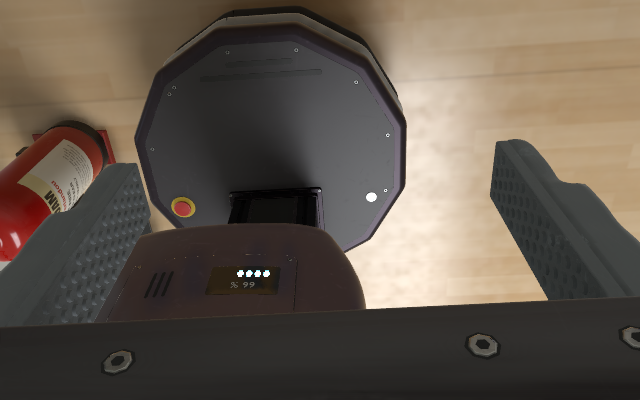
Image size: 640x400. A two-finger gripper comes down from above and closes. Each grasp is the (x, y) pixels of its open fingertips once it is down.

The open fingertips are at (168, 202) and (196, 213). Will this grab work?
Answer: Yes

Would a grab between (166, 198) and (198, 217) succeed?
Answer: Yes

